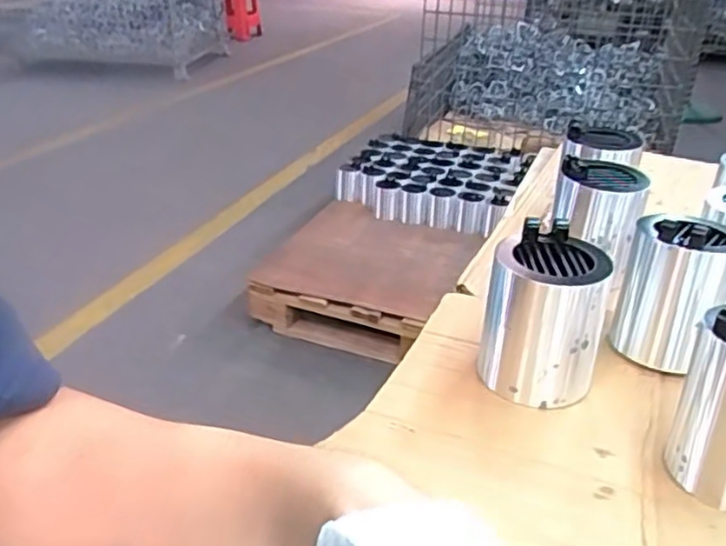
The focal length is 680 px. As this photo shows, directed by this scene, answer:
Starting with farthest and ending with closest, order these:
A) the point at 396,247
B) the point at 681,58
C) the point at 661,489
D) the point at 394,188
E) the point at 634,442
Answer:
the point at 681,58 > the point at 394,188 > the point at 396,247 > the point at 634,442 > the point at 661,489

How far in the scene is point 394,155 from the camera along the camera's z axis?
2.631 m

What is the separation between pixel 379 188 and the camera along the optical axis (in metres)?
2.359

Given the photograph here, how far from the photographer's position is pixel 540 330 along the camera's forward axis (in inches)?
19.70

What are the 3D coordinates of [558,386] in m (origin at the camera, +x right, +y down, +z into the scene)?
(0.149, 0.086, 0.516)

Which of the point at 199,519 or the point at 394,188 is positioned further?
the point at 394,188

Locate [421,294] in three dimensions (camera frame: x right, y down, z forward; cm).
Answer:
(16.4, 5.9, 188.8)

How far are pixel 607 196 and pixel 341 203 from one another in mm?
1807

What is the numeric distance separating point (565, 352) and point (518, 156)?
7.085ft

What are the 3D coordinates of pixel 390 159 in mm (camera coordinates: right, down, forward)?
(105, -434, 2593)

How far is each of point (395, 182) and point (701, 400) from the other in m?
1.940

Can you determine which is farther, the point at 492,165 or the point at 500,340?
the point at 492,165

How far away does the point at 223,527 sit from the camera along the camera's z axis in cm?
19.4

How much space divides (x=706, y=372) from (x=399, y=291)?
4.757ft

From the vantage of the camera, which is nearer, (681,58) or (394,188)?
(394,188)

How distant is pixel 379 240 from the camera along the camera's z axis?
2150 millimetres

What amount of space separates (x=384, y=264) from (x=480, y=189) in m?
0.491

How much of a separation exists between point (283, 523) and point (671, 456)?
0.361 meters

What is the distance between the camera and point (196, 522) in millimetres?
199

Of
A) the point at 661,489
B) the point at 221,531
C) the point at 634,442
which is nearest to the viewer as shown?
the point at 221,531

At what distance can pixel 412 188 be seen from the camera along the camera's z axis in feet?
7.571

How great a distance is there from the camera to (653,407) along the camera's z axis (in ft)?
1.741

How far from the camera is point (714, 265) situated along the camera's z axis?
1.764 ft
